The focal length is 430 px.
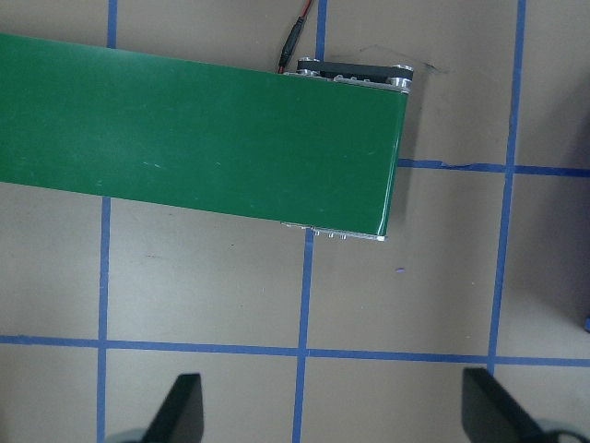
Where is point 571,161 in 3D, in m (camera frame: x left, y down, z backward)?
(-0.332, -0.070, -0.521)

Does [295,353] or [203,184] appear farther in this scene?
[295,353]

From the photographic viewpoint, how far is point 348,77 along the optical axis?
0.452 metres

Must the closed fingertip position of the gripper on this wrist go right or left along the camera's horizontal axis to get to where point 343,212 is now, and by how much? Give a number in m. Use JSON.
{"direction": "right", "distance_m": 0.034}

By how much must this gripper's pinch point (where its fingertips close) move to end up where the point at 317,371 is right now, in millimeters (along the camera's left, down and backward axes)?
(-10, 131, -372)

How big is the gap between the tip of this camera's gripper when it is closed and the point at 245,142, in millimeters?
319

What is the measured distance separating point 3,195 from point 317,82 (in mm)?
392

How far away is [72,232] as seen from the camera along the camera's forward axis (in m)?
0.509

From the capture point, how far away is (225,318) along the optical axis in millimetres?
523

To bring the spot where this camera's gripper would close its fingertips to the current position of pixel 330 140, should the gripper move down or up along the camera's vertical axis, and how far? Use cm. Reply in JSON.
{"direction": "up", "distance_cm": 14.1}

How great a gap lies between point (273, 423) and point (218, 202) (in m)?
0.294

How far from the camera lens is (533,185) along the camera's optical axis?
1.712 feet

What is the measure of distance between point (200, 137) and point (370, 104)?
0.178m

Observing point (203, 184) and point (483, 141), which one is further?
point (483, 141)

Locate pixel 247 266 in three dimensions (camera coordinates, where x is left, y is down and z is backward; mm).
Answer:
(65, 58, -519)

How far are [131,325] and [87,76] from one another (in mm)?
289

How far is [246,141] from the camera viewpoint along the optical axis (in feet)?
1.441

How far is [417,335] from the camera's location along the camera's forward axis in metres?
0.533

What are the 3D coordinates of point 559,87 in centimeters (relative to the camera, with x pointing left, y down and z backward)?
(-31.3, -15.9, -51.3)

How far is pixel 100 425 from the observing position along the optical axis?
52.9 cm

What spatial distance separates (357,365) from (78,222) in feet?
1.249

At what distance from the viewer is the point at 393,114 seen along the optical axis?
440 mm

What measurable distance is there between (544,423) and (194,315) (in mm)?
470

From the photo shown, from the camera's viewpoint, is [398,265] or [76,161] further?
[398,265]

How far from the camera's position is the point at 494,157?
0.518 metres
